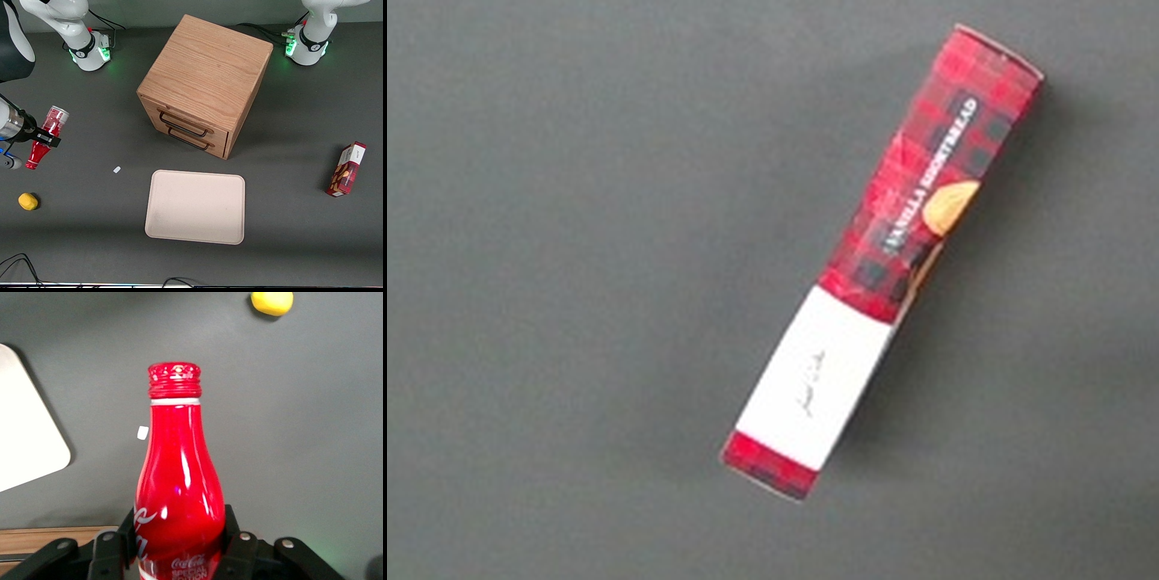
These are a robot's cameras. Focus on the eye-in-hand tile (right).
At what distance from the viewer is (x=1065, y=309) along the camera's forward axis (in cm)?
54.2

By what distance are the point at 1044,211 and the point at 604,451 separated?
0.25m

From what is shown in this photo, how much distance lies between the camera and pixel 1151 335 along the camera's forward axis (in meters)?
0.54

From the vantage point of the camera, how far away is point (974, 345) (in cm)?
55.5

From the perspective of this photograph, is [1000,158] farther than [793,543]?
No

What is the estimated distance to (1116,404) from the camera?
1.794 feet

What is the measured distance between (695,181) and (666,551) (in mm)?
191

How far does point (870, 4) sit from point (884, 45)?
0.063ft

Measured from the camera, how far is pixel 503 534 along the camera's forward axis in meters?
0.62

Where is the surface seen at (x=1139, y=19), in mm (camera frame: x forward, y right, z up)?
(509, 167, 124)

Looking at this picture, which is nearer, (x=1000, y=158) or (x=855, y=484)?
(x=1000, y=158)

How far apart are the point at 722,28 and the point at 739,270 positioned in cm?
11.3

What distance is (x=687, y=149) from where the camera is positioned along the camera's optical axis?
1.835ft

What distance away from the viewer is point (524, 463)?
608mm

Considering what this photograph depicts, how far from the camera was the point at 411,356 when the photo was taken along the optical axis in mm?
606

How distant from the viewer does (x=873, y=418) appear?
0.58m

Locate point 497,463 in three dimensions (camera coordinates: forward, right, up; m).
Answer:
(0.610, -0.135, -0.088)

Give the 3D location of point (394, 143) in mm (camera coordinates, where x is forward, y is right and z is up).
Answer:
(585, -173, 68)

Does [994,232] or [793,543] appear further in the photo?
[793,543]

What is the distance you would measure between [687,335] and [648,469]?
73mm

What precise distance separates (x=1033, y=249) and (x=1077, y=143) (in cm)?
5.5
